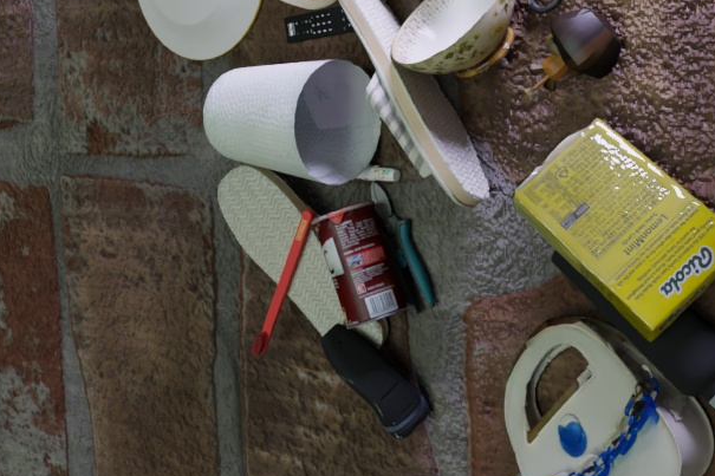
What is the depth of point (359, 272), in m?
1.118
